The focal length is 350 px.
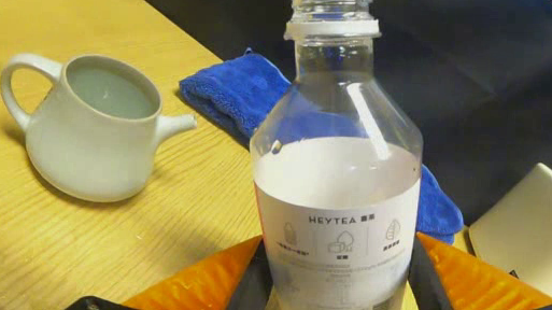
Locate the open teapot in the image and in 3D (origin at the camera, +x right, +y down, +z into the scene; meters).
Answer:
(93, 127), at (-0.084, -0.010, 0.139)

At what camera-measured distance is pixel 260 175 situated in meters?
0.11

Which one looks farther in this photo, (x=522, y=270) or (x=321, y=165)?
(x=522, y=270)

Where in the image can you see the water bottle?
(336, 181)

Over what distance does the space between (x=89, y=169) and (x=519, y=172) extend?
0.51 metres

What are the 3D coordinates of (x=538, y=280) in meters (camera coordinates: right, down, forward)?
(0.231, 0.152, 0.230)

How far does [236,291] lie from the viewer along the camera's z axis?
0.11m

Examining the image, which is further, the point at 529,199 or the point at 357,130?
the point at 529,199

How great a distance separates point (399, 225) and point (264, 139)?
0.06 meters

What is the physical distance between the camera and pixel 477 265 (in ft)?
0.35

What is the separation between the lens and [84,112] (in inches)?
5.28

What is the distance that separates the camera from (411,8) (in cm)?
33.9

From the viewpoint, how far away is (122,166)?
16.4 cm

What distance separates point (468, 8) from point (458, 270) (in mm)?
364

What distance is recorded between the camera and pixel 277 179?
0.11m

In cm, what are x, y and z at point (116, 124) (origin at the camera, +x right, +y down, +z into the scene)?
(-7.4, -1.2, 14.5)

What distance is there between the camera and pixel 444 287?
97 mm

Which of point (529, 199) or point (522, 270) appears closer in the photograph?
point (522, 270)

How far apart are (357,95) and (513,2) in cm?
37.6
